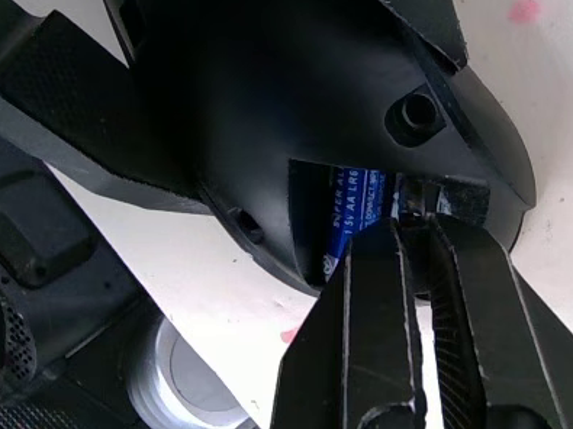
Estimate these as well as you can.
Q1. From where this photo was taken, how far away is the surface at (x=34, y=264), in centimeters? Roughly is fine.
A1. Depth: 29 centimeters.

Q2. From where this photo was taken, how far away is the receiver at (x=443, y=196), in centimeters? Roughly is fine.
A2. Depth: 10 centimeters.

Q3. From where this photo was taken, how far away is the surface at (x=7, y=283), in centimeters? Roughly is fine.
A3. Depth: 29 centimeters.

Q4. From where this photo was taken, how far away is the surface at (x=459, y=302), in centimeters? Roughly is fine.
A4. Depth: 7 centimeters.

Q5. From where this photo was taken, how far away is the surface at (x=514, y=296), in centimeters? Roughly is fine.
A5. Depth: 7 centimeters.

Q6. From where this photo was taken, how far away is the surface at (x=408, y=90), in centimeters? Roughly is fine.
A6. Depth: 9 centimeters.

